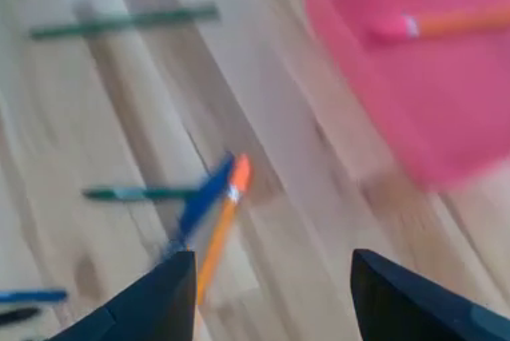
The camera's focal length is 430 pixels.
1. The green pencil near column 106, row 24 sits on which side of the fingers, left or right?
left
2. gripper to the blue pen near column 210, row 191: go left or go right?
left
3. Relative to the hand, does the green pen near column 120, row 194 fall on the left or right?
left
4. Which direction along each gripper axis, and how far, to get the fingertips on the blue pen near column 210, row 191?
left by 1.2 inches, down by 2.0 inches, forward by 7.5 inches
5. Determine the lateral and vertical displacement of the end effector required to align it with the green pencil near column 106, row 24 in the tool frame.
left by 4.7 inches, up by 2.4 inches
